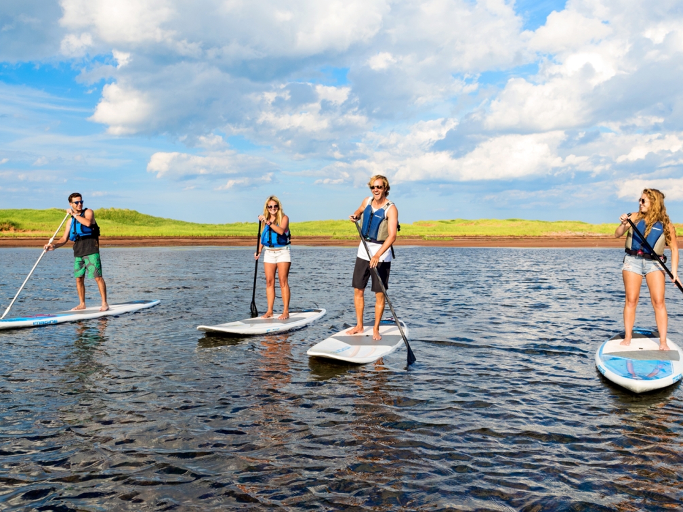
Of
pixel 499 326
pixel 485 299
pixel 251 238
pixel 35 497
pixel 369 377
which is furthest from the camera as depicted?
pixel 251 238

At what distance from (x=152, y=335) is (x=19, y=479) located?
693 centimetres

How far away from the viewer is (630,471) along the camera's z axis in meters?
5.44

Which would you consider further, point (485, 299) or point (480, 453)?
point (485, 299)

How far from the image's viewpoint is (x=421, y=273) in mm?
27864

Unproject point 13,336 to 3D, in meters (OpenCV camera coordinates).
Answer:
(-7.17, 1.77, 11.52)

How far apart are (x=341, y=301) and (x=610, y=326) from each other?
7.70 meters

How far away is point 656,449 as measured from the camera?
599 cm

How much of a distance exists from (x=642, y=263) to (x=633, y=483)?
537 centimetres

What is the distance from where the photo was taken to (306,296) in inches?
733

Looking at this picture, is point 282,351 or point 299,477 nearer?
point 299,477

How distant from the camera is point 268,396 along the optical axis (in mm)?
7578

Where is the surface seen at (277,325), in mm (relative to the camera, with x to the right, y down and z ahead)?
(-1466, 1584, 12259)

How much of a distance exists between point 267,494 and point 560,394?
4.91 m

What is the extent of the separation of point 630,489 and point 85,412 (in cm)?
618

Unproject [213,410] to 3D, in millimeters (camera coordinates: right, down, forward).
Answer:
(-1671, 2013, 6991)

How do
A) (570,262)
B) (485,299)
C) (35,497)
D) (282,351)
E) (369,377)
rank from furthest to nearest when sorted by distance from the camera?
(570,262), (485,299), (282,351), (369,377), (35,497)

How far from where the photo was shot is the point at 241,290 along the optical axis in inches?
812

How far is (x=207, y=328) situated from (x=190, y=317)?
10.1 feet

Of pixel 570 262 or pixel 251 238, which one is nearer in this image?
pixel 570 262

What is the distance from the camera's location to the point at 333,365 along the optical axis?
30.8 feet

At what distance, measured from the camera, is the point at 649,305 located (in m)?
17.5

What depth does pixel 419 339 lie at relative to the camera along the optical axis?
1154 cm
